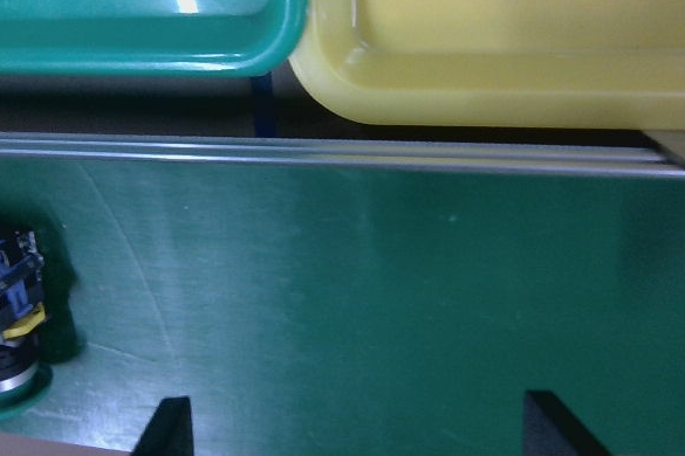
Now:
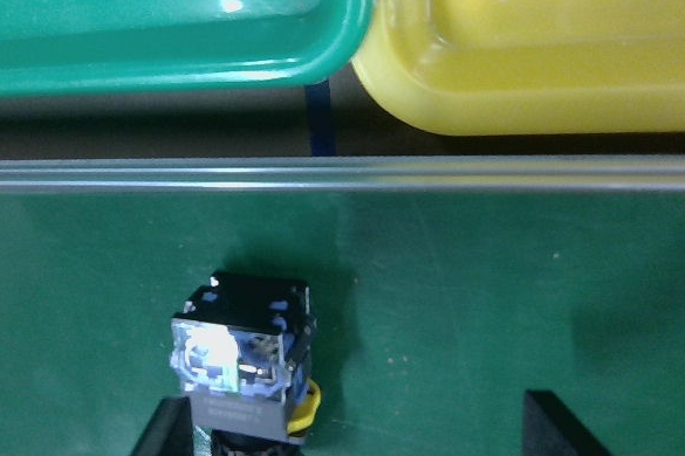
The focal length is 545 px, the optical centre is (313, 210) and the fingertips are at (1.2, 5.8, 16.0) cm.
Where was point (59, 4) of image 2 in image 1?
out of view
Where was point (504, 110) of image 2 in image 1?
[411, 105]
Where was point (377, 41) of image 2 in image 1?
[310, 43]
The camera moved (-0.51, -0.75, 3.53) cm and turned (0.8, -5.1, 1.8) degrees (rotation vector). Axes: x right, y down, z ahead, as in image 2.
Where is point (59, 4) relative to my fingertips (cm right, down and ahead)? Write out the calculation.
In image 1: out of view, so can't triangulate
Depth ≈ 22.2 cm
Right of the camera = (x − centre x) × depth / focal length = (59 − 313) × 22.2 / 545 = -10.3 cm
Down from the camera = (y − centre y) × depth / focal length = (4 − 210) × 22.2 / 545 = -8.4 cm
From the fingertips = (right, down, depth) − fingertips = (-10.3, -8.4, 22.2) − (1.2, 5.8, 16.0) = (-11.5, -14.2, 6.2) cm
Would the fingertips close on that exact spot? no
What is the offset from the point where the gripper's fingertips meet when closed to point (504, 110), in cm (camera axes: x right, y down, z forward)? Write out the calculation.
In image 1: (411, 105)
Lens distortion: small
Without the rotation = (411, 105) rotated by (-0.8, 5.1, -1.8) degrees = (458, 107)
Disparity in x = 458 − 504 = -46 px
Pixels from centre = 458 − 313 = 145 px
Depth = (focal length × move right − pixels from centre × move ahead) / disparity = (545 × (-0.51) − 145 × 3.53) / (-46) = (-277.95 − 511.85) / (-46) = -789.8 / (-46) = 17.2 cm
Right of the camera = (x − centre x) × depth / focal length = (504 − 313) × 17.2 / 545 = 6.0 cm
Down from the camera = (y − centre y) × depth / focal length = (110 − 210) × 17.2 / 545 = -3.2 cm
From the fingertips = (right, down, depth) − fingertips = (6.0, -3.2, 17.2) − (1.2, 5.8, 16.0) = (4.8, -9.0, 1.2) cm
Would the fingertips close on that exact spot? no
